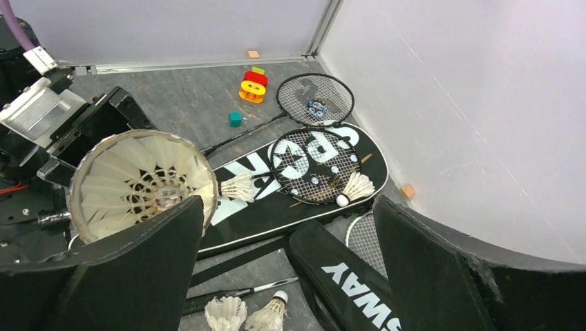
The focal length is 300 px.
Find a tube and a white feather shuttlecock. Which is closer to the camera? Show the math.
Tube: at (25, 41), depth ~ 27.1 cm
White feather shuttlecock: at (224, 308), depth ~ 47.9 cm
Depths: 27.1 < 47.9
Answer: tube
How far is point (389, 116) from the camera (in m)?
0.795
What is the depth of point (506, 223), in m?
0.595
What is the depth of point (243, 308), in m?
0.476
